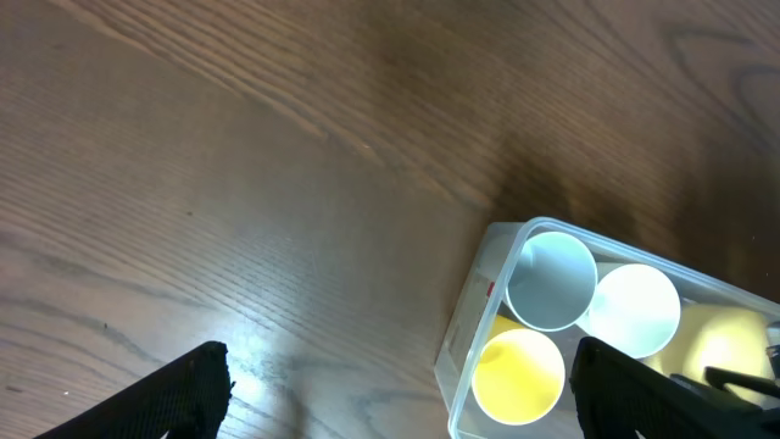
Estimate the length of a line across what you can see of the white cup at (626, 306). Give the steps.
Actual size ≈ 7.6 cm
Edge pixels: (594, 294), (678, 325)
Apparent size = √((678 − 594)² + (325 − 294)²) = 90 px
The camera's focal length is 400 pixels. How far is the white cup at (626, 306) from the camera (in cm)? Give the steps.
Depth = focal length × actual size ÷ apparent size = 400 × 7.6 ÷ 90 = 33.8 cm
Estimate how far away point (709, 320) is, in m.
0.335
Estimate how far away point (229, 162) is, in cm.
34.9
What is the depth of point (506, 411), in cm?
31.2
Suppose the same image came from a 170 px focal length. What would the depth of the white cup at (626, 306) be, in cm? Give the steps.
Depth = focal length × actual size ÷ apparent size = 170 × 7.6 ÷ 90 = 14.4 cm
